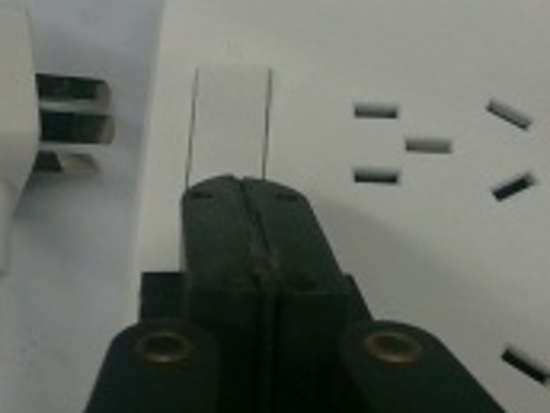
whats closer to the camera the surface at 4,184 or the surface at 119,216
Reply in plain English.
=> Pretty sure it's the surface at 4,184.
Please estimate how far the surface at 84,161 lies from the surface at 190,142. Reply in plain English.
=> My estimate is 3.4 centimeters.
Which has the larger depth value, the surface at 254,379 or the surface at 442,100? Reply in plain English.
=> Probably the surface at 442,100.
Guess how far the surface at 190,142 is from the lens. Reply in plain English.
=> Close to 12.6 centimeters.
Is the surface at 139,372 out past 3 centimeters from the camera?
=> yes
